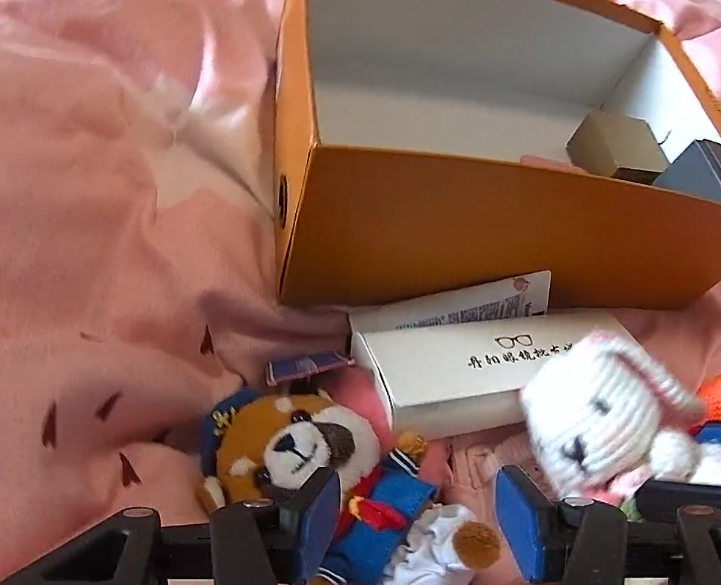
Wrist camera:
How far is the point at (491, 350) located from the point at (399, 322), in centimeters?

5.1 centimeters.

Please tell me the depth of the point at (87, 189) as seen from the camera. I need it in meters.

0.239 meters.

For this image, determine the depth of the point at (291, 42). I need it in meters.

0.271 meters.

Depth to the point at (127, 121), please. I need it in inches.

10.8 inches.

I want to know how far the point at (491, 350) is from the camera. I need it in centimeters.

26.2 centimeters.

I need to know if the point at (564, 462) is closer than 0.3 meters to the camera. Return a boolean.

True

